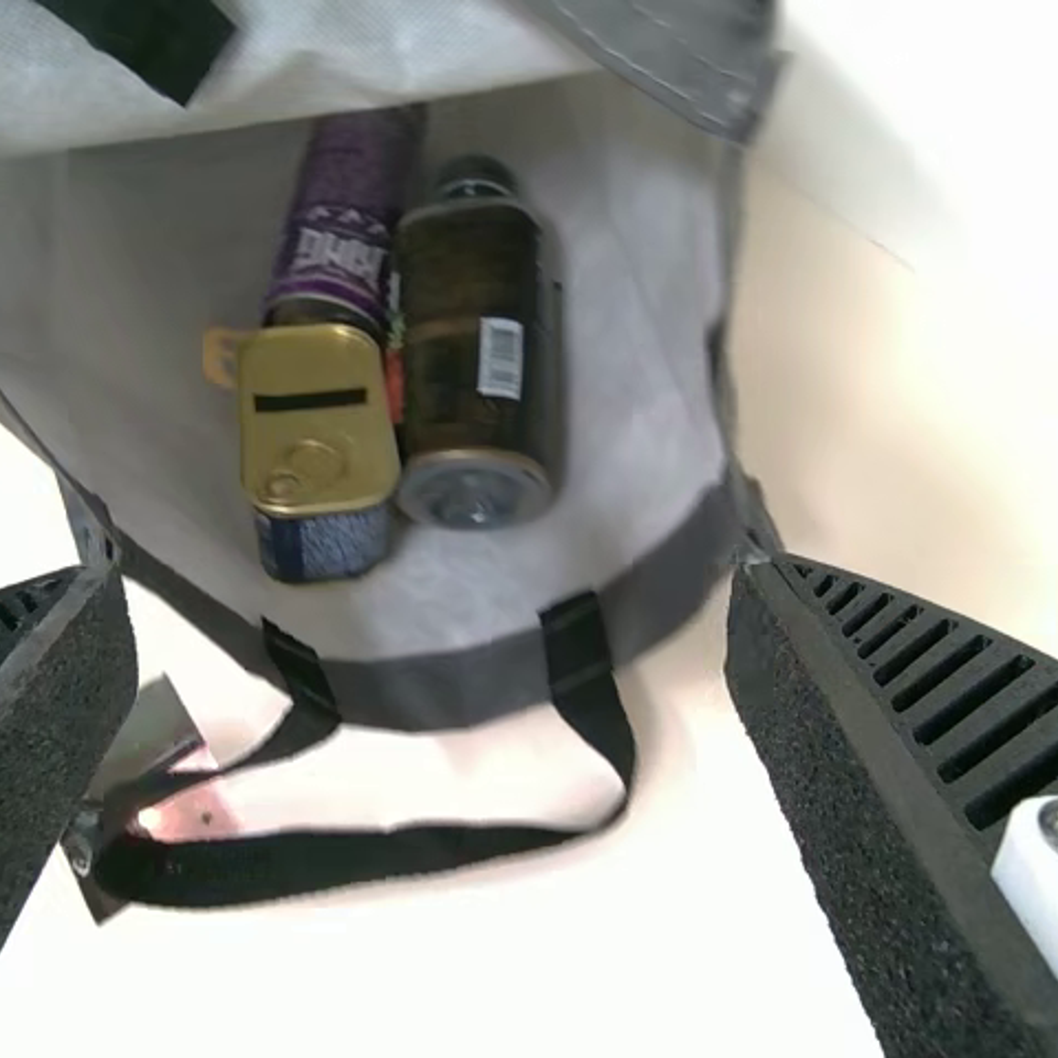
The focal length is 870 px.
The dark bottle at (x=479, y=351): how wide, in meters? 0.055 meters
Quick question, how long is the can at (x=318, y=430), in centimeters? 10.1 centimeters
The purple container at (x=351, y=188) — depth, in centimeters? 38.4 centimeters
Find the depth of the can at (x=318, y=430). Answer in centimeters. 32.4 centimeters
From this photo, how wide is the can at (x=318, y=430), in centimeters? 5.6 centimeters
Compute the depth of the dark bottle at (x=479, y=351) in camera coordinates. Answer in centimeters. 32.0 centimeters
